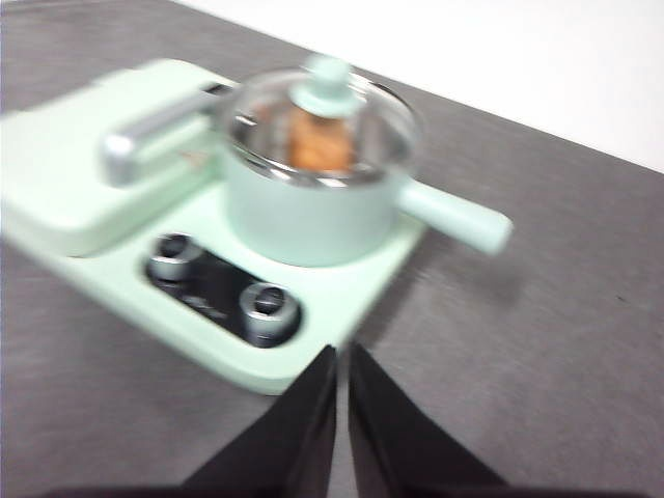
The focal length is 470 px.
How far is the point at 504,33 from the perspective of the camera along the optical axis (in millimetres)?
646

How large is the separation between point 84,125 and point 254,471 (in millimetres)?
422

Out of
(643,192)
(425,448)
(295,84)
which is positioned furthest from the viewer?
(643,192)

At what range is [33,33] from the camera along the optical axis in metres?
0.719

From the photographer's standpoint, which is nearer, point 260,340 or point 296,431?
point 296,431

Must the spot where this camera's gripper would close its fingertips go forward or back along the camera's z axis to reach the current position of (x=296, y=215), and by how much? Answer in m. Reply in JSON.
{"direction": "forward", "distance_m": 0.206}

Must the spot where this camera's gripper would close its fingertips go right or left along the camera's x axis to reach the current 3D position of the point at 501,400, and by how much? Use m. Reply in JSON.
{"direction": "right", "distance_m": 0.124}

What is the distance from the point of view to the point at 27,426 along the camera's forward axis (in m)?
0.308

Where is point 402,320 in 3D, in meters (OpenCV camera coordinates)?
(0.054, 0.063, 0.408)

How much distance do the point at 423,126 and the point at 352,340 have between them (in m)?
0.381

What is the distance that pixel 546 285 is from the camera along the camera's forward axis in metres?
0.460

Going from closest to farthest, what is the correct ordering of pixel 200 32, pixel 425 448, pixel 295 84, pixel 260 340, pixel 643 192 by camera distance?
1. pixel 425 448
2. pixel 260 340
3. pixel 295 84
4. pixel 643 192
5. pixel 200 32

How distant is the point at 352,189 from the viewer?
1.038 feet

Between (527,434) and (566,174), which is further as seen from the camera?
(566,174)

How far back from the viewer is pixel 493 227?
0.329 m

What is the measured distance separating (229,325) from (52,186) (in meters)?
0.173

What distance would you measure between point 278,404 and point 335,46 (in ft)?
2.569

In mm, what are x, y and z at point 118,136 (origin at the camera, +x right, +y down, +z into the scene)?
(-161, -81, 343)

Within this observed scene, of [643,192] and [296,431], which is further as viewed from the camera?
[643,192]

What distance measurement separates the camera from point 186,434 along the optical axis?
317 millimetres

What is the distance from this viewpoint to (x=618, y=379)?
1.282ft

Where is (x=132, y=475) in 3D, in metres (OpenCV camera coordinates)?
(-0.130, 0.143, 0.295)

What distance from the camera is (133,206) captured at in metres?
0.355

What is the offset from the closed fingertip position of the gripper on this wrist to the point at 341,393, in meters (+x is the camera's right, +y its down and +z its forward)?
(0.000, 0.079, 0.225)

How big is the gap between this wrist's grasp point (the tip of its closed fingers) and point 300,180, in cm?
20.2

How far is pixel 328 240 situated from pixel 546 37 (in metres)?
0.480

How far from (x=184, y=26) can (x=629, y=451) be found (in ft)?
2.772
